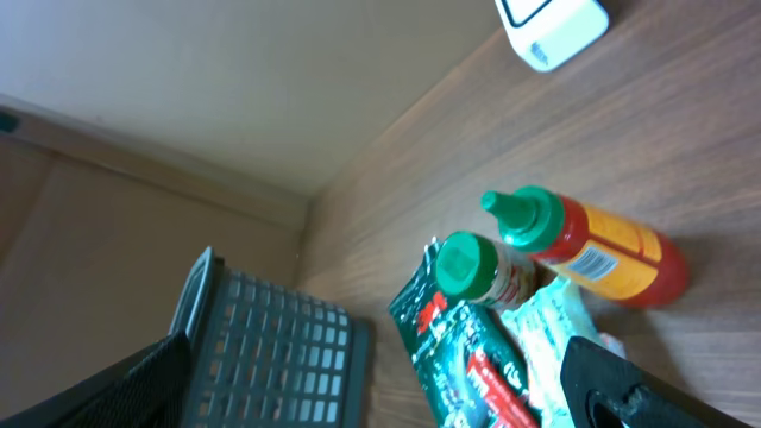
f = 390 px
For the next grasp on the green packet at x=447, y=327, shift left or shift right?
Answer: Right
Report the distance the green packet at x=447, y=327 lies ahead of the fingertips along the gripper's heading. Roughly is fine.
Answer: 11 in
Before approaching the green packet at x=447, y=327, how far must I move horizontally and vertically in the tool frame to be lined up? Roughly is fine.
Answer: Right: 3 in / down: 9 in
